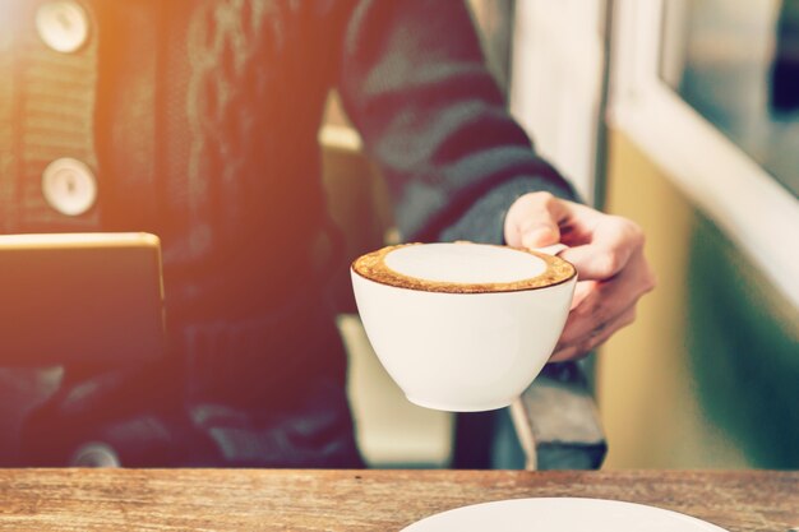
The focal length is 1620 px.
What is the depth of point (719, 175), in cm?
114.8
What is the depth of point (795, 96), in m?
1.032
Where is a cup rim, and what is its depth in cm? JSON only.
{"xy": [419, 285], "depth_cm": 73.8}
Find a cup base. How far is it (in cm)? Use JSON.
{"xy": [458, 406], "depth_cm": 77.3}
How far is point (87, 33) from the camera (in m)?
1.149
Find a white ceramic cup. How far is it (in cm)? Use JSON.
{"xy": [463, 319], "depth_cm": 73.2}
